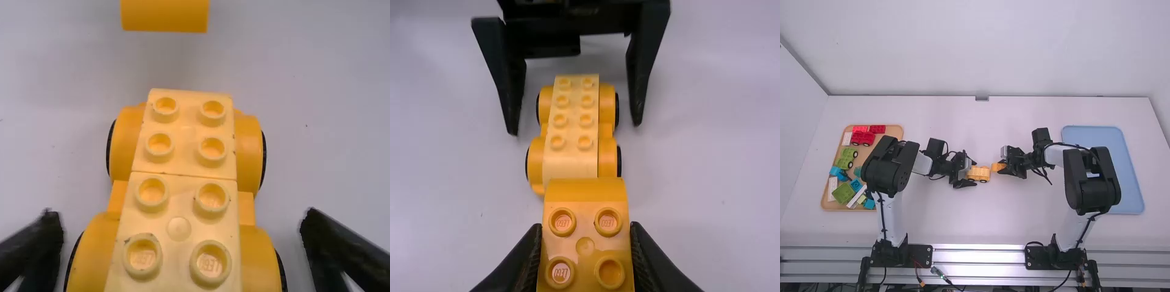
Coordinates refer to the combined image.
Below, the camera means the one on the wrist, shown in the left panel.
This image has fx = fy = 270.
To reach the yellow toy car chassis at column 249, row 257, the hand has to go right.
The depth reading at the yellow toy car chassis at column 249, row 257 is 73 mm.
